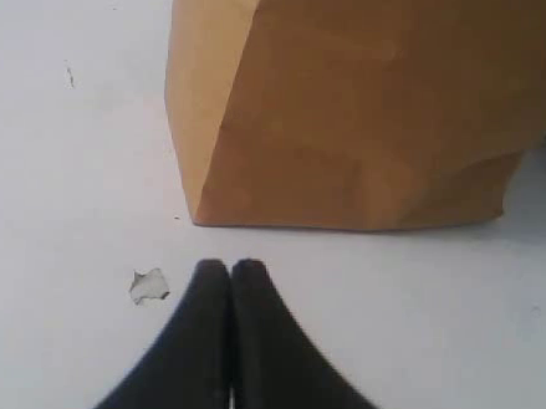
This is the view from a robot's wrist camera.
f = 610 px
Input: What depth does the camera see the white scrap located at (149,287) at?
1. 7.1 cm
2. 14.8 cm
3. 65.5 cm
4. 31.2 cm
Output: 4
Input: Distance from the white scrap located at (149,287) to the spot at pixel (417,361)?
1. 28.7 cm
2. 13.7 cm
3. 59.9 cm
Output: 2
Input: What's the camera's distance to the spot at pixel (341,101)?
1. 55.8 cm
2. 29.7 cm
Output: 2
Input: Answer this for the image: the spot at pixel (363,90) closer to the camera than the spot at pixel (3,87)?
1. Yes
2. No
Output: 1
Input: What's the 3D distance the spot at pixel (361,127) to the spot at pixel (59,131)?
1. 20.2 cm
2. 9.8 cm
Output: 1
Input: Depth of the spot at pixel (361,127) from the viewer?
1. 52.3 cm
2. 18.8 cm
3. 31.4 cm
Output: 3
